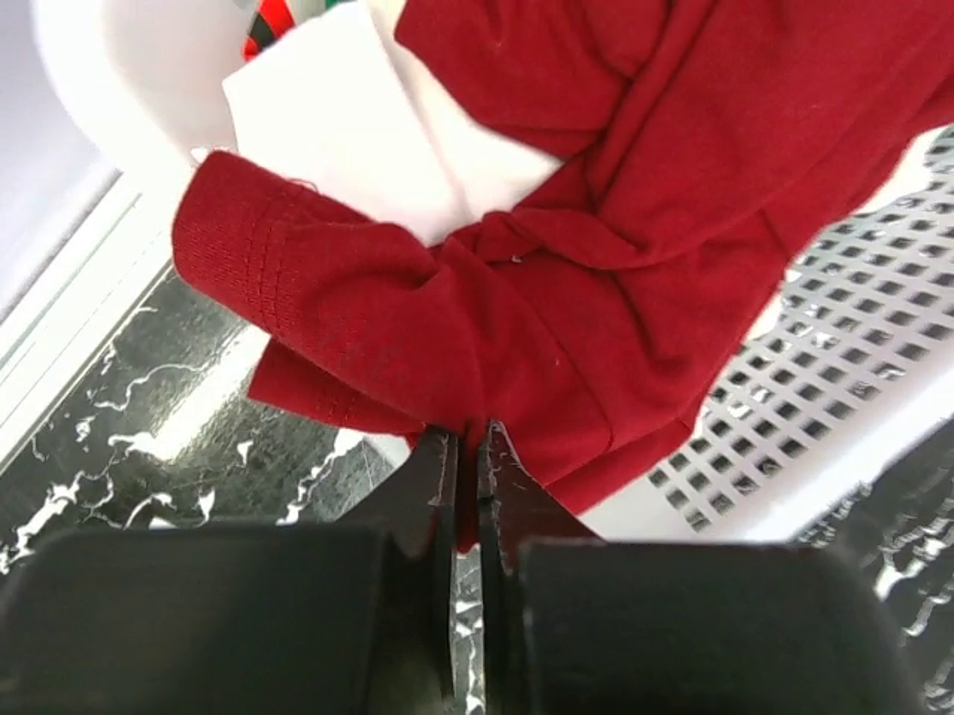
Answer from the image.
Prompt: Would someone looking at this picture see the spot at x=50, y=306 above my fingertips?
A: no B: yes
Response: B

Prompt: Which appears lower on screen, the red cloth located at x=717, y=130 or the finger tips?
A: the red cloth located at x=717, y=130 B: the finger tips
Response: B

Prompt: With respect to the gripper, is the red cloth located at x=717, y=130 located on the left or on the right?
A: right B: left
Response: A

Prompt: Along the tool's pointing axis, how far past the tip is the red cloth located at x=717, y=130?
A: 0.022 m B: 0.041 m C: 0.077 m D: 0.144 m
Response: C

